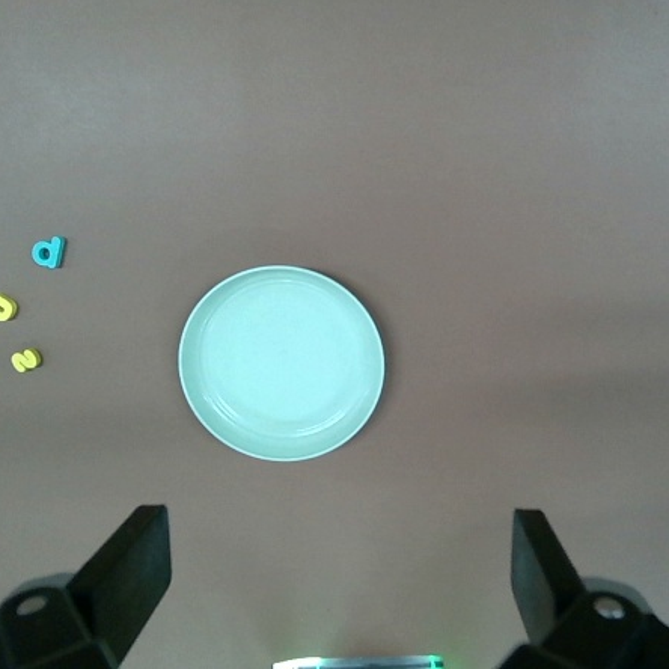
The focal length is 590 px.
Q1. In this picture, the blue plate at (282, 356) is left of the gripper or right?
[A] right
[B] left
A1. B

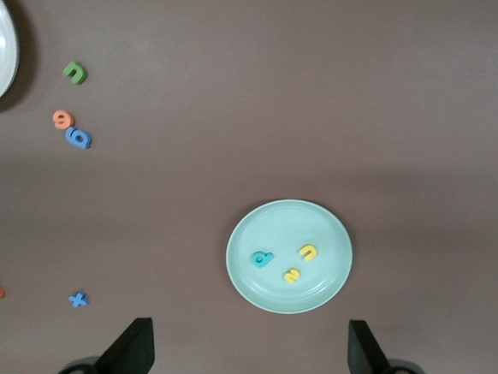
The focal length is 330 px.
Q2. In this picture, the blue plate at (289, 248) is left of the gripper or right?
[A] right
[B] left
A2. A

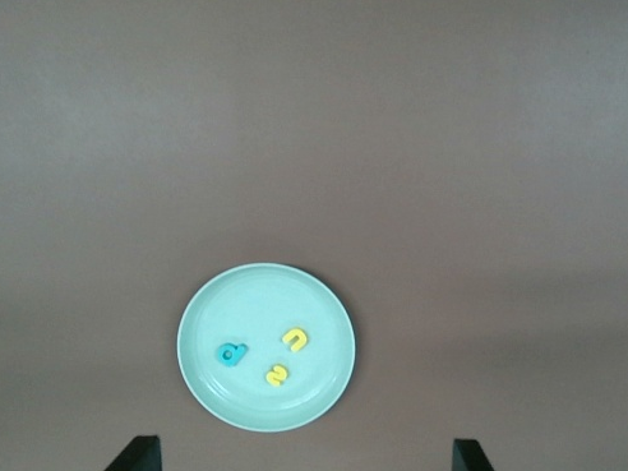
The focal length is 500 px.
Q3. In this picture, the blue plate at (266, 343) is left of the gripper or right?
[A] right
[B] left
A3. B

